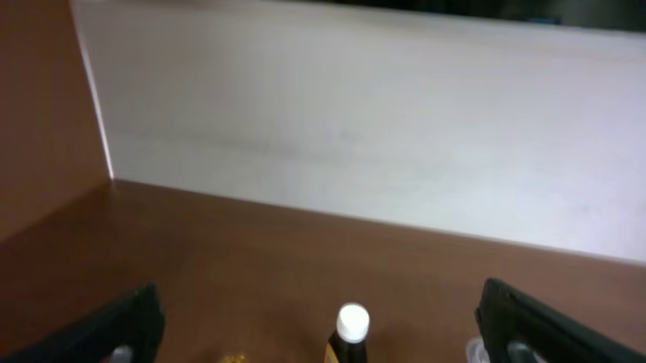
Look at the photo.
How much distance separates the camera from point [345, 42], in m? 0.554 m
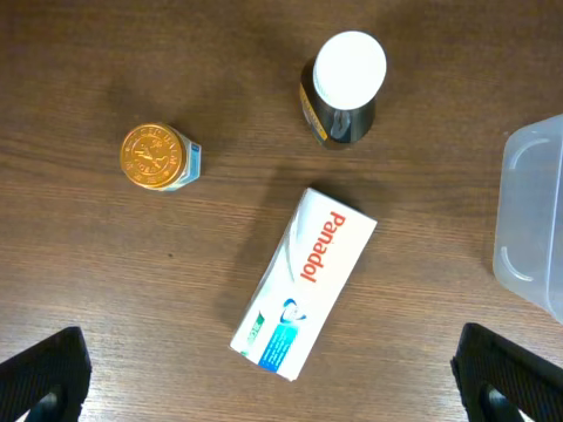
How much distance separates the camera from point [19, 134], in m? 0.283 m
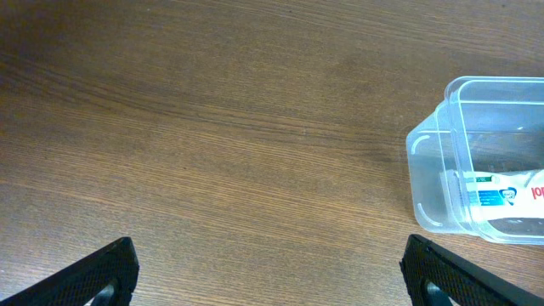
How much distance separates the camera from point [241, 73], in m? 0.336 m
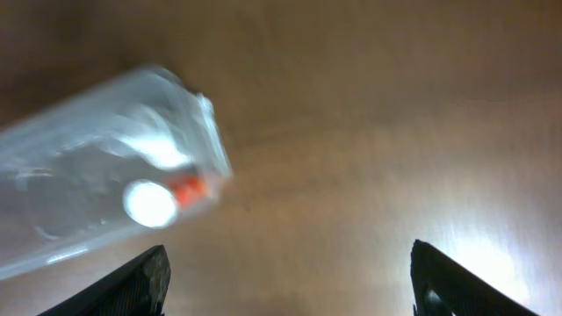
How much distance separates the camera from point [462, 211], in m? 0.322 m
